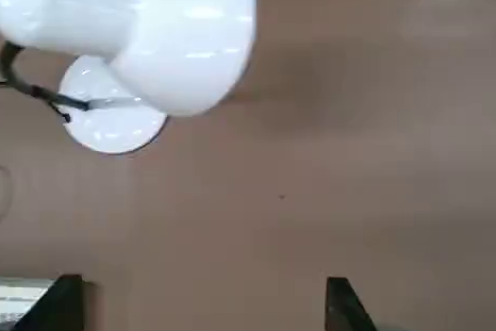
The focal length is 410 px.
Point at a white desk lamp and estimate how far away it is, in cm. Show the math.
Position in the image: (156, 19)
Opposite edges: (16, 43), (250, 48)
Size in the image = √((250 - 16)² + (48 - 43)²) = 234 px
Physical size ≈ 12.5 cm
Distance = focal length × physical size / size in the image = 410 × 12.5 / 234 = 21.9 cm
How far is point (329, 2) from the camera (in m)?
0.523
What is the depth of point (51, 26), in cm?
19.9
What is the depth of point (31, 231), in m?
0.526
